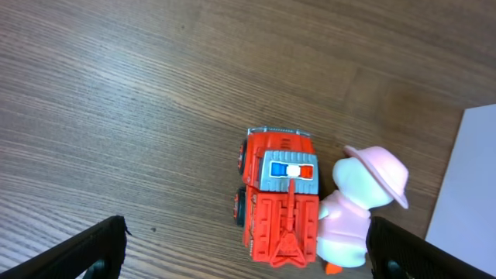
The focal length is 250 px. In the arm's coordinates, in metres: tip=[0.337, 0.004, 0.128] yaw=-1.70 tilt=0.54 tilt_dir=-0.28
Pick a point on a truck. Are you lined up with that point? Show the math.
Truck: at (277, 194)
Going straight down, the gripper lands at: (233, 187)
Gap right in the picture ≈ 0.027 m
Gap up in the picture ≈ 0.002 m
Picture right, in the arm's axes = (cos(yaw), sin(yaw)) = (cos(-1.70), sin(-1.70)) = (-0.129, -0.992)
Picture up, in the arm's axes = (-sin(yaw), cos(yaw)) = (0.992, -0.129)
Move = gap right × picture right + gap up × picture up = 0.027 × (-0.129, -0.992) + 0.002 × (0.992, -0.129) = (-0.001, -0.027) m
Goal = tip + move = (0.337, 0.004) + (-0.001, -0.027) = (0.336, -0.023) m
Distance to move = √((-0.001)² + (-0.027)²) = 0.027 m
Lined up (within 0.02 m)? 0.027 ≥ 0.02, so no
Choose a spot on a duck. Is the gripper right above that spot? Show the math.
Duck: at (359, 205)
Going straight down, the gripper lands at: (233, 187)
Gap right in the picture ≈ 0.101 m
Gap up in the picture ≈ -0.011 m
Picture right, in the arm's axes = (cos(yaw), sin(yaw)) = (cos(-1.70), sin(-1.70)) = (-0.129, -0.992)
Picture up, in the arm's axes = (-sin(yaw), cos(yaw)) = (0.992, -0.129)
Move = gap right × picture right + gap up × picture up = 0.101 × (-0.129, -0.992) + (-0.011) × (0.992, -0.129) = (-0.024, -0.099) m
Goal = tip + move = (0.337, 0.004) + (-0.024, -0.099) = (0.313, -0.095) m
Distance to move = √((-0.024)² + (-0.099)²) = 0.102 m
Lined up (within 0.02 m)? 0.102 ≥ 0.02, so no
